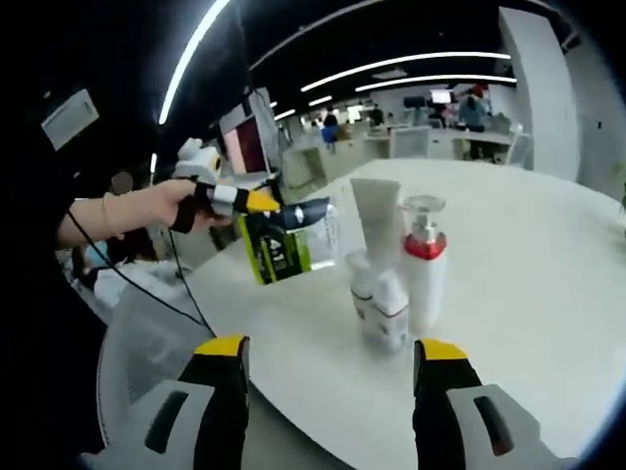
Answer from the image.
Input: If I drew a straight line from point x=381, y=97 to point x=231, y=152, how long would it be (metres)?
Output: 4.84 m
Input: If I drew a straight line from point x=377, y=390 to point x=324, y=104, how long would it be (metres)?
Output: 5.54 m
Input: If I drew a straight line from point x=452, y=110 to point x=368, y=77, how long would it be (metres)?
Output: 2.17 m
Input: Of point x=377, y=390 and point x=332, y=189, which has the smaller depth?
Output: Point x=377, y=390
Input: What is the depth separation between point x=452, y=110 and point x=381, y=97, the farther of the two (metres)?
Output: 1.11 m
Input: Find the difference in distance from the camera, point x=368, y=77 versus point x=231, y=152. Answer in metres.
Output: 3.03 m
